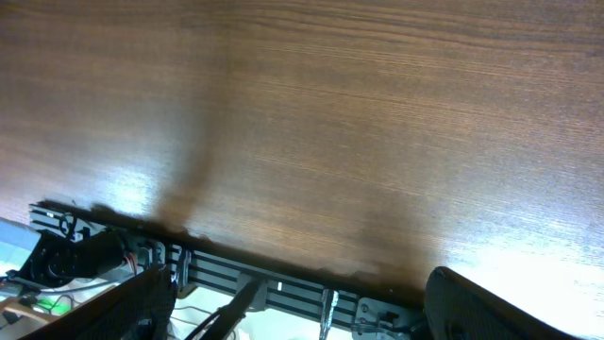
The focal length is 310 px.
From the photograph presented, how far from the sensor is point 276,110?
1.361ft

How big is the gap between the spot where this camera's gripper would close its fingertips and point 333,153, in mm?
316

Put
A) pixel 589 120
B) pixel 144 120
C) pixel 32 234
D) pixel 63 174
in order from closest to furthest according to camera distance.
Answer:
pixel 589 120
pixel 32 234
pixel 144 120
pixel 63 174

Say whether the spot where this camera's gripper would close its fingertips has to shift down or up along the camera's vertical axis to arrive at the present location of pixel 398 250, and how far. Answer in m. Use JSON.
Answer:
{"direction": "down", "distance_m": 0.072}

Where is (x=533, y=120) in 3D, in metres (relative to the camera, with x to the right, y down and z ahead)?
(0.259, -0.054, 0.334)

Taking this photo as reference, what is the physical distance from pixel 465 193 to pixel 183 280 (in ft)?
1.378

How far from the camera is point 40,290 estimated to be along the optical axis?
37.3 cm

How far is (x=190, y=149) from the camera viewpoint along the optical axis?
1.516 feet

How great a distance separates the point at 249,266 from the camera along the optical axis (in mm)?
446

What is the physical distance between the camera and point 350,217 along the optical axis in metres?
0.411

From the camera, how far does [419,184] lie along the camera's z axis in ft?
1.245

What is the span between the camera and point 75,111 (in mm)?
512

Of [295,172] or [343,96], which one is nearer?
[343,96]

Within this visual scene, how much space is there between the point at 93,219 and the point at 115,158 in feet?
0.381

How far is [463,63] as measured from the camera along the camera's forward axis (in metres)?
0.344

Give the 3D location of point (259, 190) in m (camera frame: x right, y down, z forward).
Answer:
(-0.058, 0.030, 0.442)

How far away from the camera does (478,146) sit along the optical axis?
1.161 feet

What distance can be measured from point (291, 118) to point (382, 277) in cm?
24.6

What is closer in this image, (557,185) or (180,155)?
(557,185)

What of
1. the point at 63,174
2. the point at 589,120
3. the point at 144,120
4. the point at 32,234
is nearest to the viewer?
the point at 589,120

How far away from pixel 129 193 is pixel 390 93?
43.7cm

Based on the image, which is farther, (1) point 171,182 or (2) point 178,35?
(1) point 171,182

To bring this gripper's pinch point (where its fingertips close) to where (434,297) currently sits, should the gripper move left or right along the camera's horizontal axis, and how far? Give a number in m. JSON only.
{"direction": "right", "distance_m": 0.040}

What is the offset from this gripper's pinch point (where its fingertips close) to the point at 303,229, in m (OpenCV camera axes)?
(0.006, 0.051, 0.338)

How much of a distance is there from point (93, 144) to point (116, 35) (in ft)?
0.597

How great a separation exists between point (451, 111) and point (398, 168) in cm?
8.9

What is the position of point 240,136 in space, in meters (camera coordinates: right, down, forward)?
(-0.084, -0.047, 0.435)
